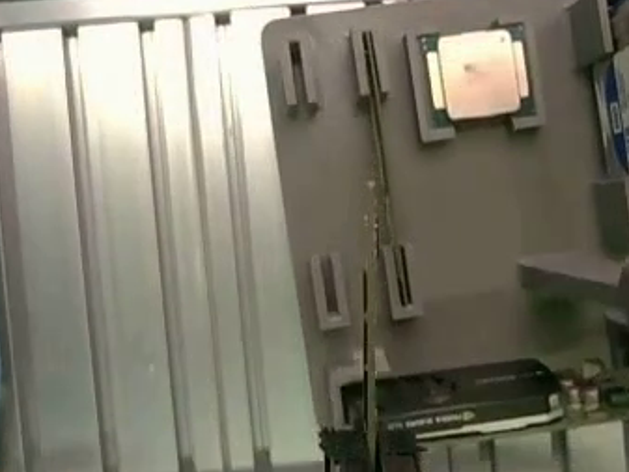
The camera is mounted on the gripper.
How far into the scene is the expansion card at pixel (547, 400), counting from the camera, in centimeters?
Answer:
The expansion card at pixel (547, 400) sits 30.8 cm from the camera.
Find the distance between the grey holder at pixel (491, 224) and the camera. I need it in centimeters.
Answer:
The grey holder at pixel (491, 224) sits 37.8 cm from the camera.
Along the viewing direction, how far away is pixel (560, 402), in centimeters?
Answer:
The estimated depth of pixel (560, 402) from the camera is 31.4 cm.
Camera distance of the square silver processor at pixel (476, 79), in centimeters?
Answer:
The square silver processor at pixel (476, 79) is at a depth of 36.4 cm.
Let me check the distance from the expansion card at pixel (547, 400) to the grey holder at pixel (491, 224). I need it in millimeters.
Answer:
The distance from the expansion card at pixel (547, 400) to the grey holder at pixel (491, 224) is 103 mm.
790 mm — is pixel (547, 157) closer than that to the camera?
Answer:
yes
